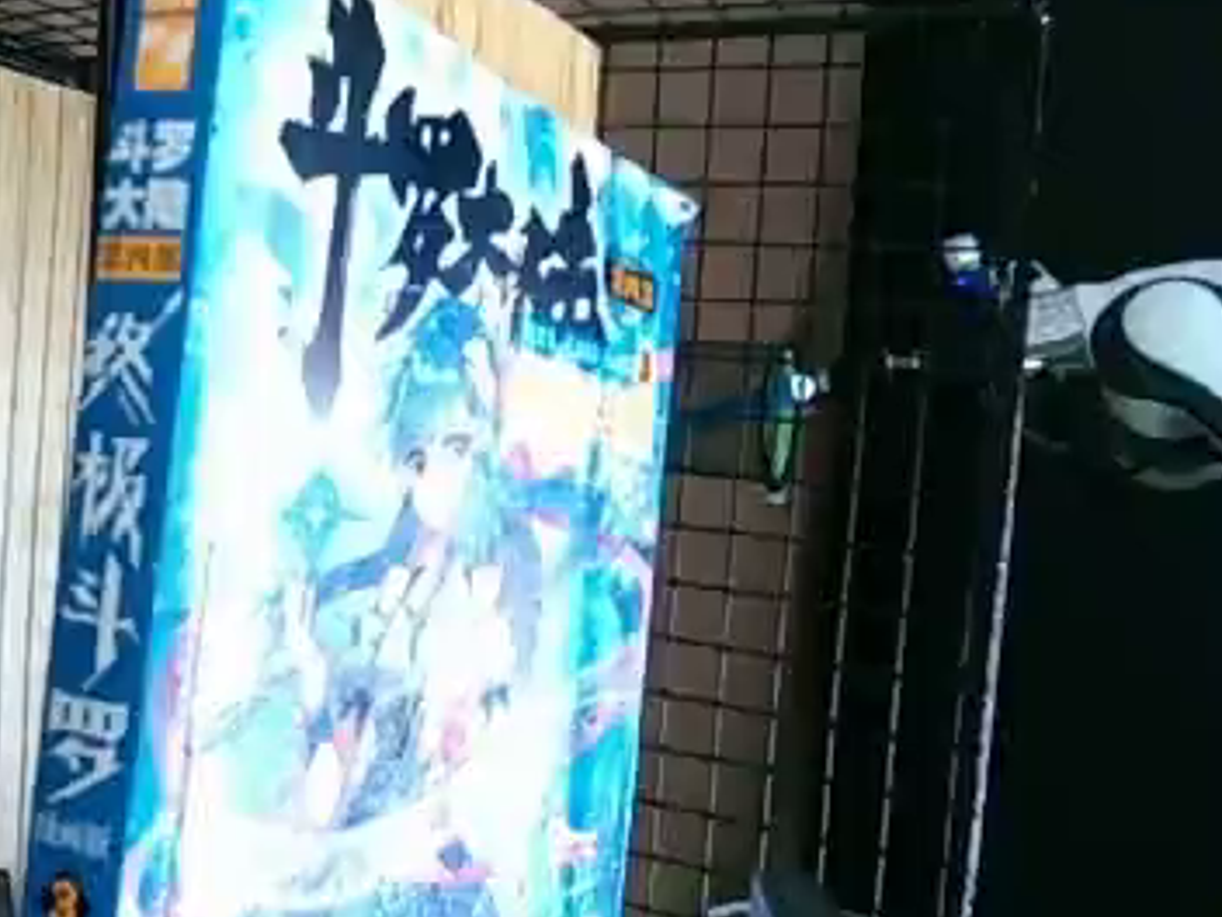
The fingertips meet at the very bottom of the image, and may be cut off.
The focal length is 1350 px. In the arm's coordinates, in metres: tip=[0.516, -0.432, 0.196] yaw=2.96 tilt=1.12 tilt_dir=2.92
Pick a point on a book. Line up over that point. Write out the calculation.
Book: at (338, 765)
Going straight down, the gripper lands at: (233, 868)
Gap right in the picture ≈ 0.021 m
Gap up in the picture ≈ 0.005 m
Picture right, in the arm's axes = (cos(yaw), sin(yaw)) = (cos(2.96), sin(2.96)) = (-0.984, 0.181)
Picture up, in the arm's axes = (-sin(yaw), cos(yaw)) = (-0.181, -0.984)
Move = gap right · picture right + gap up · picture up = 0.021 · (-0.984, 0.181) + 0.005 · (-0.181, -0.984) = (-0.022, -0.001) m
New position = tip + move = (0.516, -0.432) + (-0.022, -0.001) = (0.494, -0.433) m
Distance to move = √((-0.022)² + (-0.001)²) = 0.022 m
Lined up already (within 0.02 m)? 0.022 ≥ 0.02, so no
